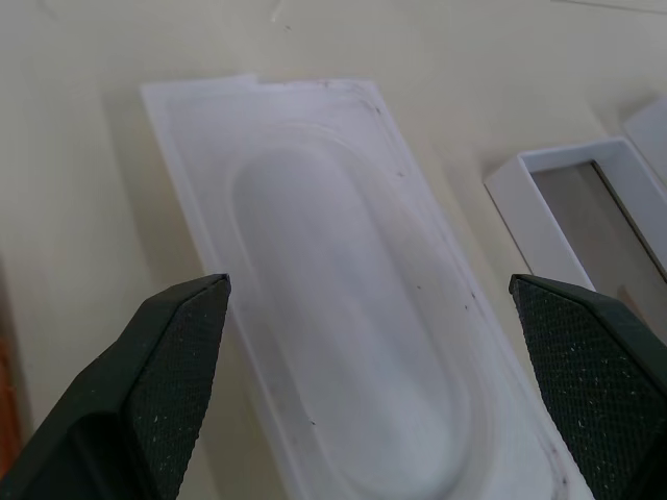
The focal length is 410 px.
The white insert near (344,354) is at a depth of 123 millimeters.
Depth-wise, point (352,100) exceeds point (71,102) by 38 millimeters.
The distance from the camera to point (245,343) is 107 millimeters.
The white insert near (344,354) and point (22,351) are 84 millimeters apart.
